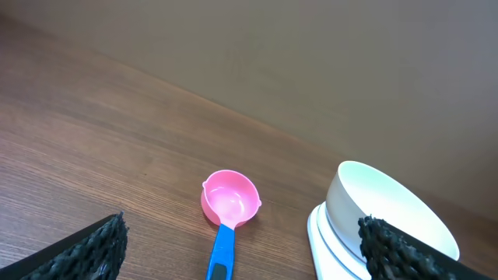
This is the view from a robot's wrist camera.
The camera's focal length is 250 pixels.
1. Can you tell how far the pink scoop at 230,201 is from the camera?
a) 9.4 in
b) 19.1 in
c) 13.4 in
c) 13.4 in
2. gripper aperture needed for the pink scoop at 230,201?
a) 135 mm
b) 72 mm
b) 72 mm
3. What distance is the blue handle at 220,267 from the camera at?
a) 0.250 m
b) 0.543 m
a) 0.250 m
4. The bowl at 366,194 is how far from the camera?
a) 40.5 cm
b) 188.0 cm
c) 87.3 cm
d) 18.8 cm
a) 40.5 cm
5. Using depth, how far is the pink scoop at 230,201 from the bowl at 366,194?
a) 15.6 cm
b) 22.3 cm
b) 22.3 cm
